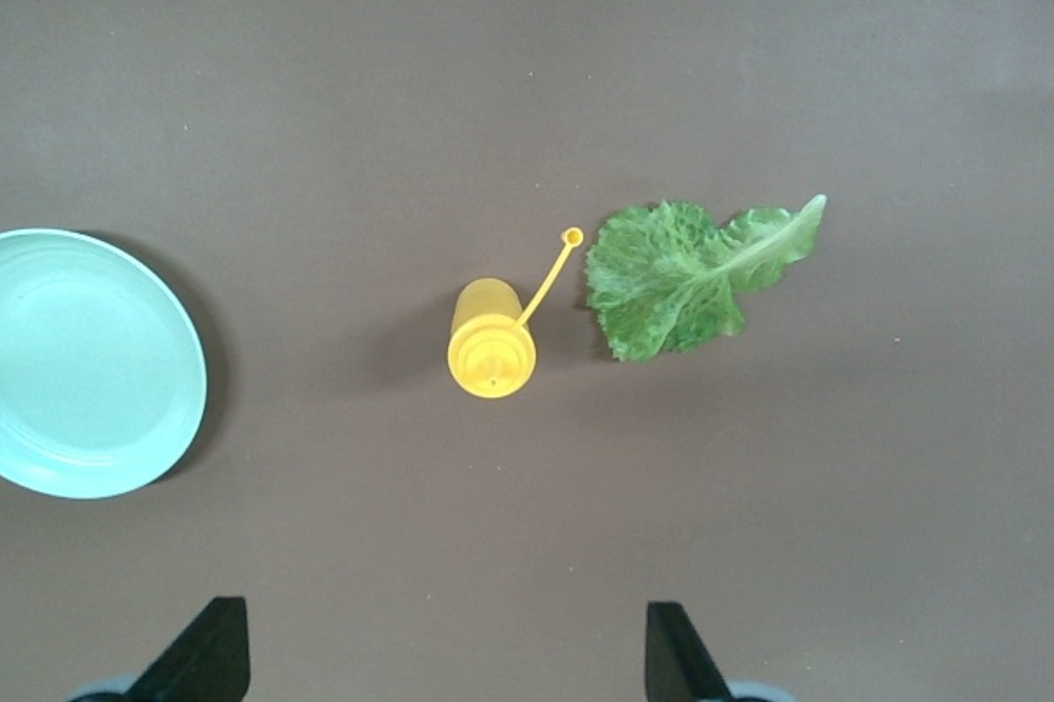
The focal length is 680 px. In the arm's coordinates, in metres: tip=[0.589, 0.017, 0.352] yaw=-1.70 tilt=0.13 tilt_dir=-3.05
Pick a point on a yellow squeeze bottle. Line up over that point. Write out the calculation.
Yellow squeeze bottle: pixel (491, 351)
Going straight down, the gripper lands at: (462, 388)
Offset right in the picture ≈ 0.015 m
Offset up in the picture ≈ 0.021 m
Picture right, in the arm's axes = (cos(yaw), sin(yaw)) = (cos(-1.70), sin(-1.70)) = (-0.129, -0.992)
Picture up, in the arm's axes = (-sin(yaw), cos(yaw)) = (0.992, -0.129)
Move = offset right * picture right + offset up * picture up = 0.015 * (-0.129, -0.992) + 0.021 * (0.992, -0.129) = (0.019, -0.018) m
New position = tip + move = (0.589, 0.017) + (0.019, -0.018) = (0.608, -0.001) m
Length of the move = sqrt(0.019^2 + (-0.018)^2) = 0.026 m
Lined up before the move (within 0.02 m)? 0.026 >= 0.02, so no
